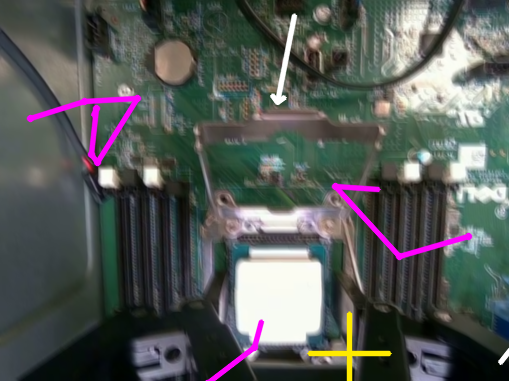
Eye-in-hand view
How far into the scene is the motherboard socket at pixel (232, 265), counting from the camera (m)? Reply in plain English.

Estimated at 0.158 metres.

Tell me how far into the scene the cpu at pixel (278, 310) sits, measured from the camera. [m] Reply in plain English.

0.157 metres or so.

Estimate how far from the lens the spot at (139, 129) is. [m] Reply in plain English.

Close to 0.160 metres.

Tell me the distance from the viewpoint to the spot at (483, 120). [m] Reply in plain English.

I'd say 0.155 metres.

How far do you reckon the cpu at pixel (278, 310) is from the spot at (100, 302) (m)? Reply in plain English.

It's about 0.094 metres.

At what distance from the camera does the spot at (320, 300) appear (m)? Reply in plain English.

Approximately 0.157 metres.

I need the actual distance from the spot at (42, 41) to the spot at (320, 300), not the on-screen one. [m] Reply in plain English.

I'd say 0.165 metres.

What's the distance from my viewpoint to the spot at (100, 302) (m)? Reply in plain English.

Its depth is about 0.167 metres.

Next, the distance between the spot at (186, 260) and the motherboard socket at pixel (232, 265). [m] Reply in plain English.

approx 0.024 metres

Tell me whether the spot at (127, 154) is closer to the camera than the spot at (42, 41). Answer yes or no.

no

